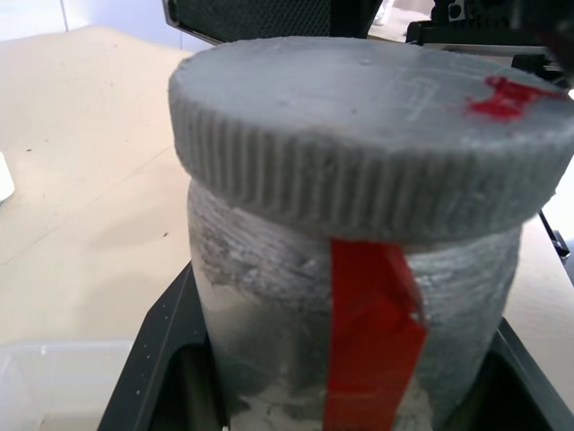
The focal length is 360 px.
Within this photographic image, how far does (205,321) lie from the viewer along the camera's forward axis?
0.207ft

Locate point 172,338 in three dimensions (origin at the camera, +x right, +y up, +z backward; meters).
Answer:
(-0.020, -0.021, -0.061)

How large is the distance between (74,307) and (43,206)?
0.113 metres

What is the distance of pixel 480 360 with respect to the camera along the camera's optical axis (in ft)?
0.203

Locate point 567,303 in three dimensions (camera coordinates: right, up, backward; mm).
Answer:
(249, -78, -310)

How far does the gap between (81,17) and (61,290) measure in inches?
28.10

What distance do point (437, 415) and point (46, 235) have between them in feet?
0.944

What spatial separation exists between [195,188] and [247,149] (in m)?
0.014

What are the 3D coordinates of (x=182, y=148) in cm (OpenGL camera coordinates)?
(-1.8, 1.1, -6.0)

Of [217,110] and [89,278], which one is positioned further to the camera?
[89,278]

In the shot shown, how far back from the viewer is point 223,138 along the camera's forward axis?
0.174ft

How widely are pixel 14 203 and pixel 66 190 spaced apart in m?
0.038

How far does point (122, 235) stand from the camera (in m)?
0.273

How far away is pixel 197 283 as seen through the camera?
2.43 inches

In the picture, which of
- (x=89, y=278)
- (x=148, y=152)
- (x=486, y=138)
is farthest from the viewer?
(x=148, y=152)

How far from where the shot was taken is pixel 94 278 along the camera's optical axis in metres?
0.238

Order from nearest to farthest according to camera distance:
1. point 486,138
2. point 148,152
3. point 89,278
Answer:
point 486,138, point 89,278, point 148,152

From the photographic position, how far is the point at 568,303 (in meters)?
0.311

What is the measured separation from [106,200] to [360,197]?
30.1cm

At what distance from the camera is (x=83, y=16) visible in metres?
0.712

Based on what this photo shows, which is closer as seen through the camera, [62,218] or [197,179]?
[197,179]

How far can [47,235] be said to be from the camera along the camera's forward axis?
0.859 ft

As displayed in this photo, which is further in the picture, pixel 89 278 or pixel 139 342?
pixel 89 278
